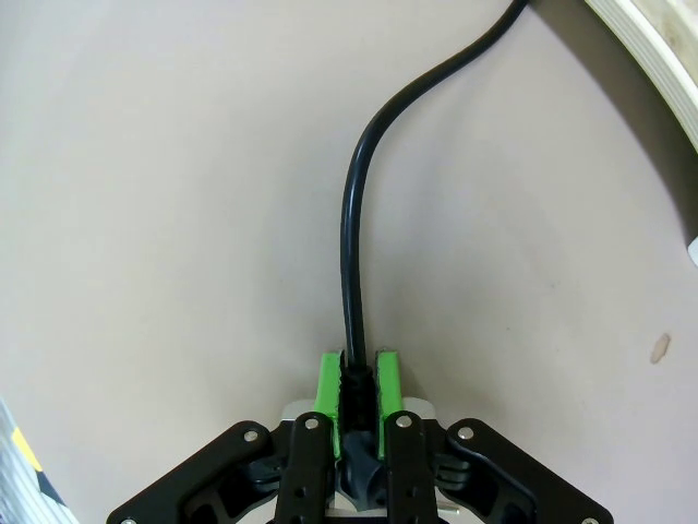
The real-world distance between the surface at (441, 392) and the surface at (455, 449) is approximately 2.6 inches.
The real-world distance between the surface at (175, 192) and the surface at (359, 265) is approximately 3.7 inches.
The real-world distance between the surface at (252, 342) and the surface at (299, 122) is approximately 3.8 inches.
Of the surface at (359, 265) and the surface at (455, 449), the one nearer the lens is the surface at (455, 449).
